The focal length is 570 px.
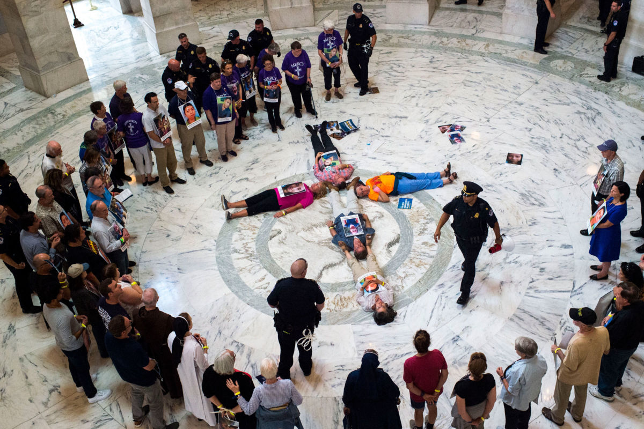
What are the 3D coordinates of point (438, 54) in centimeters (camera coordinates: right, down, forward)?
(253, -348, 1244)

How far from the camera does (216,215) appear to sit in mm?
8469

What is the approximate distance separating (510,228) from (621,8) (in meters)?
5.24

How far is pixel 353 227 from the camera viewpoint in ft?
25.3

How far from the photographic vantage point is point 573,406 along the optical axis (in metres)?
5.43

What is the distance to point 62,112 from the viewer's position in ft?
36.1

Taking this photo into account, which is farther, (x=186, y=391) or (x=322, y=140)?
(x=322, y=140)

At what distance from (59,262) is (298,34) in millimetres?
9089

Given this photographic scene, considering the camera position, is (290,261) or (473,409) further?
(290,261)

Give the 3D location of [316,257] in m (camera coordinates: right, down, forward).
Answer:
(-0.07, 0.58, 7.61)

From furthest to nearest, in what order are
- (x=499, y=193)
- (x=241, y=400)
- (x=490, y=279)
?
(x=499, y=193), (x=490, y=279), (x=241, y=400)

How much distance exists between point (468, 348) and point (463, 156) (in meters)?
3.93

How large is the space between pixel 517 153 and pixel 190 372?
21.3 ft

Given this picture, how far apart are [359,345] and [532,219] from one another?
320 centimetres

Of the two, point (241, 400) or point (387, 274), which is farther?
point (387, 274)

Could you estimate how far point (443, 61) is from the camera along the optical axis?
479 inches

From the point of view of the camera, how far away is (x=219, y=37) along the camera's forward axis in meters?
13.8

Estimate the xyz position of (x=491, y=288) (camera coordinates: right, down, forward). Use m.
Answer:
(2.06, 0.90, 6.95)

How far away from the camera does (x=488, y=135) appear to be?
9758mm

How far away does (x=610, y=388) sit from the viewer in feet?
18.2

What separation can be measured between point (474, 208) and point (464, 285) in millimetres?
1011

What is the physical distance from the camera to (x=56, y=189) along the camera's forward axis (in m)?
7.10

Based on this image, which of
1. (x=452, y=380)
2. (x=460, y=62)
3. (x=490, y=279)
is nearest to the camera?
(x=452, y=380)
